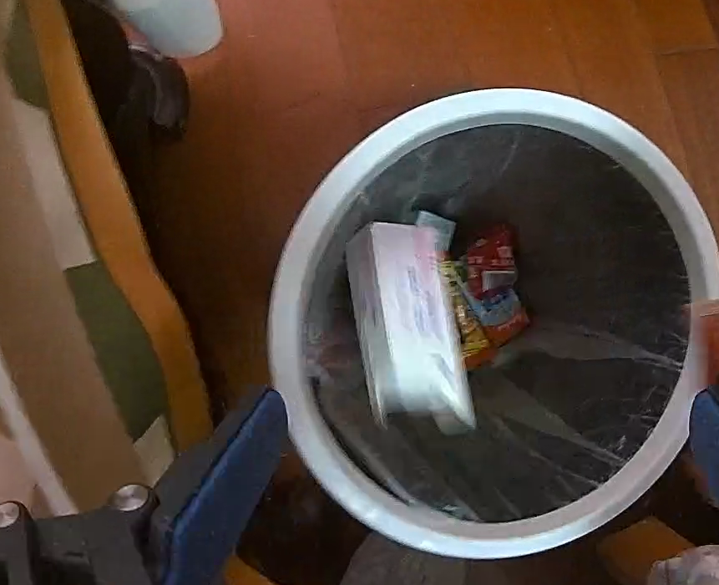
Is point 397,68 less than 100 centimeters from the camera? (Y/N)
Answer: Y.
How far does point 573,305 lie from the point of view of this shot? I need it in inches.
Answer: 14.9 inches.
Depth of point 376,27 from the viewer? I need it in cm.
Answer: 47.4 centimeters.
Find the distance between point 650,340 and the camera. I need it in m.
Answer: 0.285 meters.
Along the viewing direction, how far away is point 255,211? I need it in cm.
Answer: 48.7 centimeters.
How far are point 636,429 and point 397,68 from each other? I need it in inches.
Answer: 15.6 inches.
